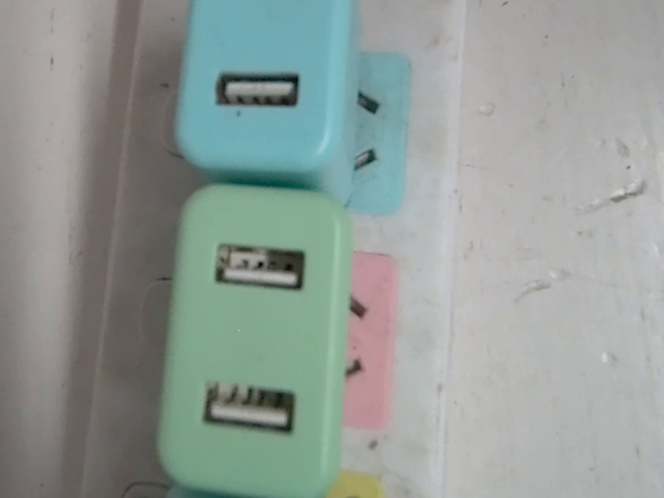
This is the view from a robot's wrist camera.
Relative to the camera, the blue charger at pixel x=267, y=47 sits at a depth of 8.5 centimeters.
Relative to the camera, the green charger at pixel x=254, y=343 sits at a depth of 8.3 centimeters.
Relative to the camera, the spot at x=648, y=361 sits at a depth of 15.4 centimeters.
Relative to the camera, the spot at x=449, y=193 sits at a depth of 12.9 centimeters.
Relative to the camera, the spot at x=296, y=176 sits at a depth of 8.5 centimeters.
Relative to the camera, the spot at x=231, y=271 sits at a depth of 8.4 centimeters.
